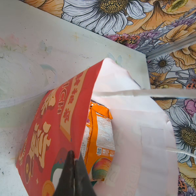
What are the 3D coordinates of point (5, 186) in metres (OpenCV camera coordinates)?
(-0.215, 0.195, 0.224)

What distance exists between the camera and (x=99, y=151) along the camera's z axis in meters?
0.22

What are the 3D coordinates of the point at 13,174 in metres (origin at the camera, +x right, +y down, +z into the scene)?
(-0.206, 0.175, 0.237)

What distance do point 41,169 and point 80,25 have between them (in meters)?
0.51

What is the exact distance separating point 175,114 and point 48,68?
83.1 cm

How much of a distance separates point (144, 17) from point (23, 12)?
48.0 centimetres

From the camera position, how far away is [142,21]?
0.53 meters

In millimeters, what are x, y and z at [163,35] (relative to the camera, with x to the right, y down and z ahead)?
(345, -322, 681)

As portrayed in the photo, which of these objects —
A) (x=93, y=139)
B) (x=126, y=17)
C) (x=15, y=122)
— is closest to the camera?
(x=93, y=139)

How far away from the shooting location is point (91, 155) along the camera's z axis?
212 mm

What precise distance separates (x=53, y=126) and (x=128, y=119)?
172mm

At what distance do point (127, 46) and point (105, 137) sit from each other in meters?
0.65

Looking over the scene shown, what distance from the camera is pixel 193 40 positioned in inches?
29.42

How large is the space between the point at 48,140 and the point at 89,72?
0.09 metres

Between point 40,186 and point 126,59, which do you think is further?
point 126,59

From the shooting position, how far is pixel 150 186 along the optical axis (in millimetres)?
216

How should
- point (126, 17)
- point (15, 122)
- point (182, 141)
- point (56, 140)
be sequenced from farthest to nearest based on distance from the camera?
point (182, 141) → point (126, 17) → point (15, 122) → point (56, 140)

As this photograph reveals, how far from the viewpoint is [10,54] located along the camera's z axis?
0.26 metres

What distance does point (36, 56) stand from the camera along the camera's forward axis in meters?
0.31

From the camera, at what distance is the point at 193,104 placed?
773 millimetres

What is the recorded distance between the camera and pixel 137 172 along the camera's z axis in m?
0.23

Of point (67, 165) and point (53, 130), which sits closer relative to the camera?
point (67, 165)

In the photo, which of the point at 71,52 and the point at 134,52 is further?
the point at 134,52
